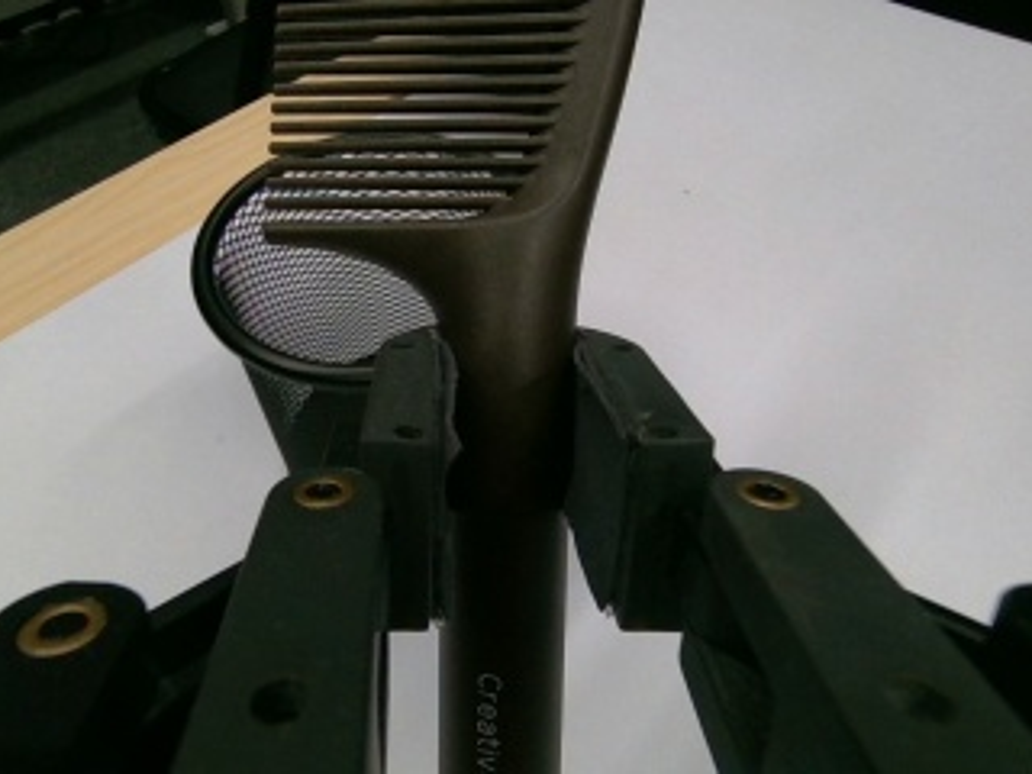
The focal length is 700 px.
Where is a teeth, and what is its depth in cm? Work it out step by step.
Position in the image: (420, 82)
Endpoints: (275, 111), (556, 111)
Span in the image = 556 - 275 = 281 px
Physical span ≈ 3.8 cm
Depth = focal length * physical span / span in the image = 700 * 3.8 / 281 = 9.5 cm
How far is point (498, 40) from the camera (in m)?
0.09
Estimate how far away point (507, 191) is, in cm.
9.1
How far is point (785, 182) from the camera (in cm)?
33.3
